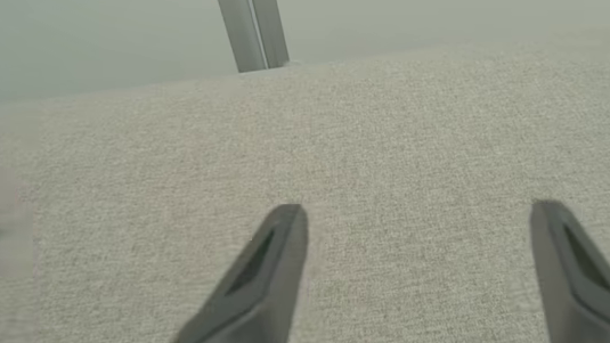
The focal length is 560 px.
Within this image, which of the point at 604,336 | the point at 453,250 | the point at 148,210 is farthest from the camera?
the point at 148,210

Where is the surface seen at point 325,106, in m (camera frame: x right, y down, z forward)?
(0.015, -0.044, 0.385)

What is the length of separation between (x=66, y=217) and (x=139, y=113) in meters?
0.128

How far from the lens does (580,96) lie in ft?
1.141

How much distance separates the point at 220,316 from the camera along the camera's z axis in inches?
3.31

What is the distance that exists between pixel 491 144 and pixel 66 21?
64.2cm

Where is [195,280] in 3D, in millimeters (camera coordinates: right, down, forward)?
(-48, 49, 261)

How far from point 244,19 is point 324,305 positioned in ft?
1.960

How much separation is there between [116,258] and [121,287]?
0.073 ft

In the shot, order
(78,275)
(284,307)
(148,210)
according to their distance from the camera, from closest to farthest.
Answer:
1. (284,307)
2. (78,275)
3. (148,210)

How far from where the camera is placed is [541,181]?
27.8cm

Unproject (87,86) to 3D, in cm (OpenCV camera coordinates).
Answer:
(-29.4, -11.7, 82.4)

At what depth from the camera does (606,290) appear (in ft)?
0.264

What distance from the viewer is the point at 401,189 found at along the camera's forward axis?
0.292 metres

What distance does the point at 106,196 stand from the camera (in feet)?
1.087

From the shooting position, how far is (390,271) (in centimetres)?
24.5

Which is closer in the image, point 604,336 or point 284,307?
point 604,336

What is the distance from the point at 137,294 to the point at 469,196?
16.2 centimetres

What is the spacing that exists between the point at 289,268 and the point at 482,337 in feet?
0.466

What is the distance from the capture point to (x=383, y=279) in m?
0.243

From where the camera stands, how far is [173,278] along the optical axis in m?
0.265

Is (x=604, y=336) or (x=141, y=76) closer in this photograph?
(x=604, y=336)

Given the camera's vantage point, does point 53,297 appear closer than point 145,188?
Yes
